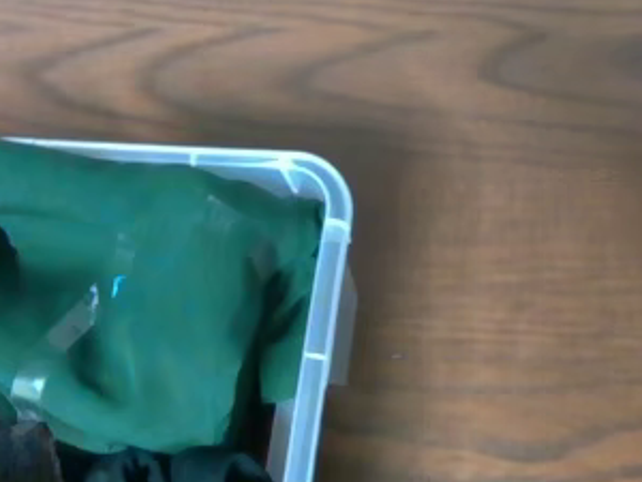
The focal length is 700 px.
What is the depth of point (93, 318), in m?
0.298
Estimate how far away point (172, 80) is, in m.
0.491
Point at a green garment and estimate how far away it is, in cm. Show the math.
Pixel: (116, 294)
Edges: (76, 444), (119, 164)
Size in pixels = sqrt((119 - 76)**2 + (444 - 164)**2) = 283 px
Physical size ~ 12.0 cm
Depth = focal length * physical size / size in pixels = 700 * 12.0 / 283 = 29.7 cm
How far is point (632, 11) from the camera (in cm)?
46.4
